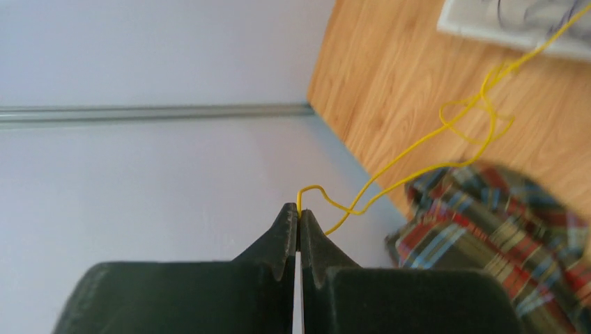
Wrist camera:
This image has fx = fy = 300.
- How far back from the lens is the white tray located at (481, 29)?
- 34.8 centimetres.
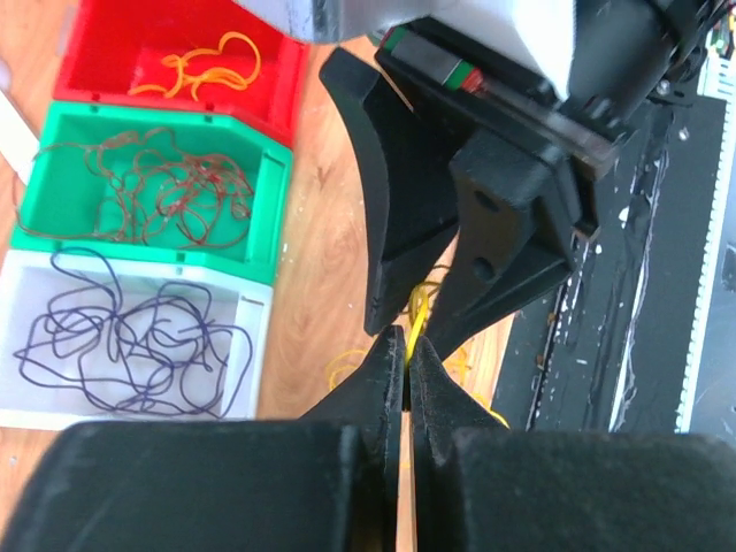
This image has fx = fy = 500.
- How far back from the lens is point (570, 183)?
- 12.2 centimetres.
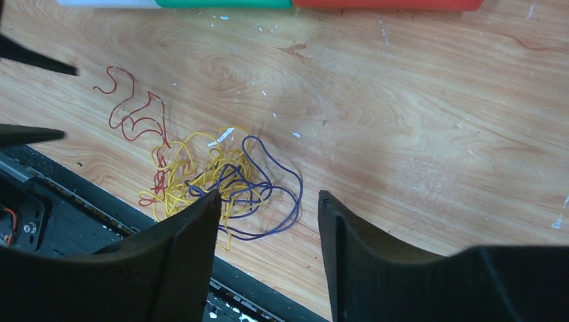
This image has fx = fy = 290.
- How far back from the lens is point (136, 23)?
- 29.1 centimetres.
